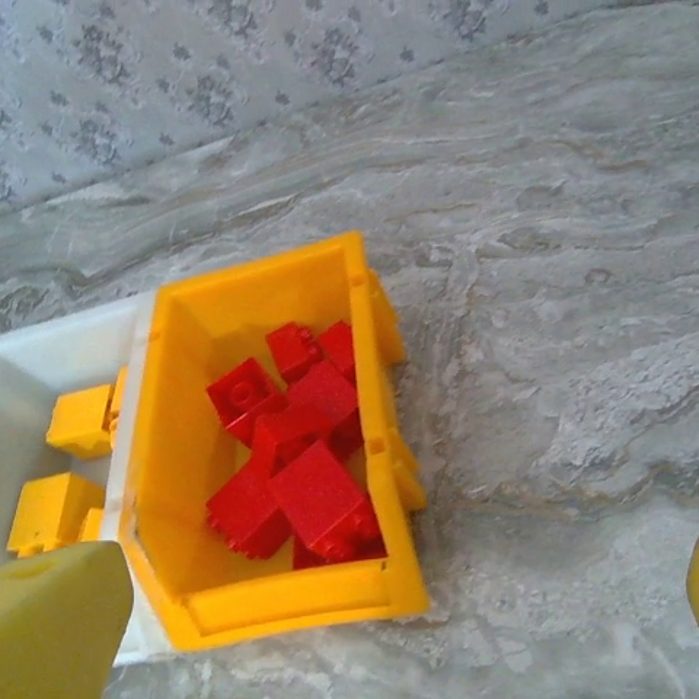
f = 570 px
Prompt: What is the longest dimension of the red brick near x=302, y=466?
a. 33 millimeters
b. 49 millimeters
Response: b. 49 millimeters

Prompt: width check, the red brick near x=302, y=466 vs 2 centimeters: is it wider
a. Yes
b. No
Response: a. Yes

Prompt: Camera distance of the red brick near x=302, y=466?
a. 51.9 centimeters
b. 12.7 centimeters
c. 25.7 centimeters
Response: c. 25.7 centimeters

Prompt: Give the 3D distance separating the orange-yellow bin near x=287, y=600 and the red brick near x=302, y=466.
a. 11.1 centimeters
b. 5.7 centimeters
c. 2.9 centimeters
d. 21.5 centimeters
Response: b. 5.7 centimeters

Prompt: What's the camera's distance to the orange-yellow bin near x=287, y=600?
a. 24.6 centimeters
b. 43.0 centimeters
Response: a. 24.6 centimeters

